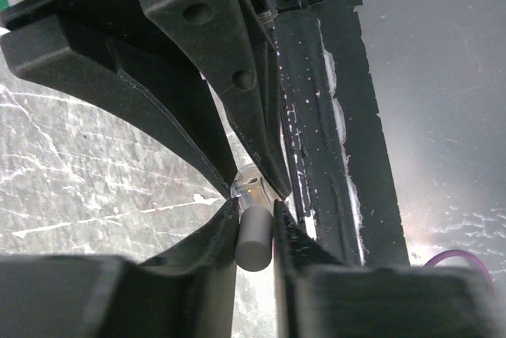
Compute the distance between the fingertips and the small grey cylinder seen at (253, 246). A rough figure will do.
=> About 3 centimeters.
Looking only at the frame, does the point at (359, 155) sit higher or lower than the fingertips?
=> Higher.
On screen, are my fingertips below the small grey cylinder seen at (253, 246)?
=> No.
